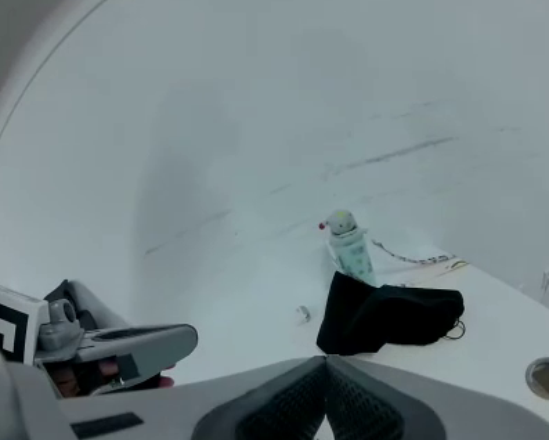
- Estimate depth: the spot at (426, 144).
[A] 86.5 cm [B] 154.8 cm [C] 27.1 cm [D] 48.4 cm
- [D]
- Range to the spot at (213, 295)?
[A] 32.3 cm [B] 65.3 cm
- [B]
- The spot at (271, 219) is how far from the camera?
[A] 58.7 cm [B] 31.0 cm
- [A]
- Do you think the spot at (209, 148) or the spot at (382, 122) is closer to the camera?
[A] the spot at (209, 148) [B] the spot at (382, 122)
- [B]
